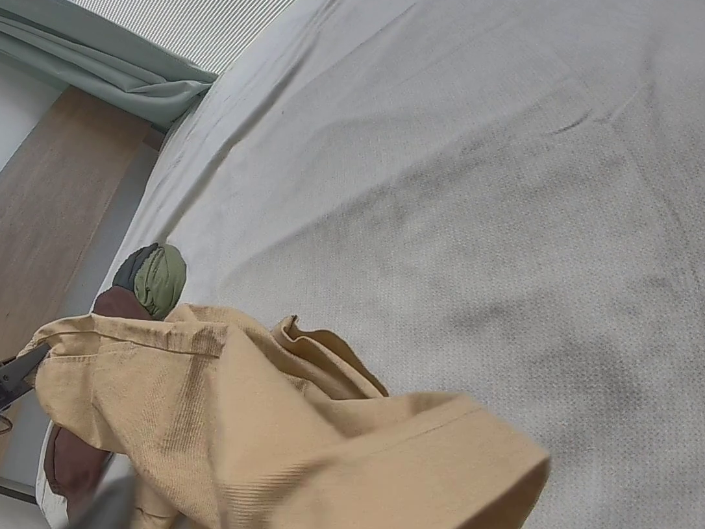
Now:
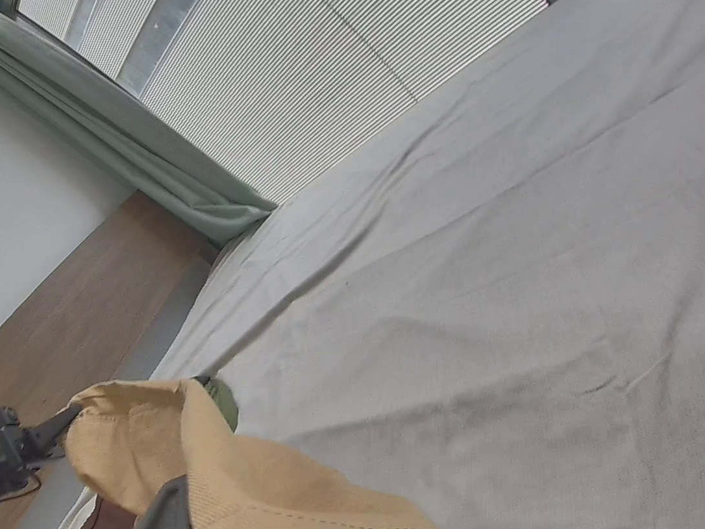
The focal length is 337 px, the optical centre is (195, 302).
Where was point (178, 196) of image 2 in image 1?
[112, 83]
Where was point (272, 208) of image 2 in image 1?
[213, 78]
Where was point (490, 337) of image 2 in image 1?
[435, 108]
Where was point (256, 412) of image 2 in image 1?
[202, 260]
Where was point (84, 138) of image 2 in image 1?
[3, 43]
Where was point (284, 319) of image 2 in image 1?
[224, 167]
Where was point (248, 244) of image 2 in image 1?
[192, 118]
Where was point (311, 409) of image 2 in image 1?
[253, 237]
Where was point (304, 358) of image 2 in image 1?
[244, 194]
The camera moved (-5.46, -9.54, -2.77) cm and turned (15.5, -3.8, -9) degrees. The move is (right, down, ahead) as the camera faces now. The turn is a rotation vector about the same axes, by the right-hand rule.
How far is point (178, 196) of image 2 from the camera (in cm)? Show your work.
Same point in image 1: (112, 83)
Lens distortion: too large to triangulate
Depth ≈ 134.3 cm
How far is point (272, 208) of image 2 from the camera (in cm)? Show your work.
Same point in image 1: (213, 78)
Lens distortion: too large to triangulate
Depth ≈ 131.0 cm
